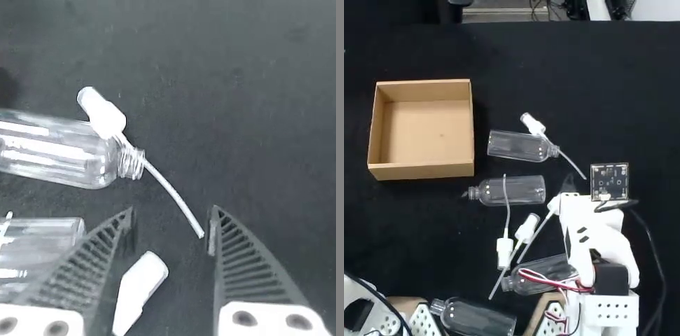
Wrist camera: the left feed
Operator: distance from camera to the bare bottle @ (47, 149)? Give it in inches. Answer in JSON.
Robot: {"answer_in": 7.9}
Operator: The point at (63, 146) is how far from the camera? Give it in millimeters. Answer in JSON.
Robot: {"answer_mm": 202}
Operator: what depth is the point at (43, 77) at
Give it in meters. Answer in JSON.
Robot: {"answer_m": 0.276}
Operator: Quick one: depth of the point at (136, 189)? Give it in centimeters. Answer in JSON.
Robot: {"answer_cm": 21.7}
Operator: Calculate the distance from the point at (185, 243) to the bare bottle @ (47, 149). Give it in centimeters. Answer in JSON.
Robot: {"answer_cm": 10.6}
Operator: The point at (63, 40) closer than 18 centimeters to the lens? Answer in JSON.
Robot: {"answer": false}
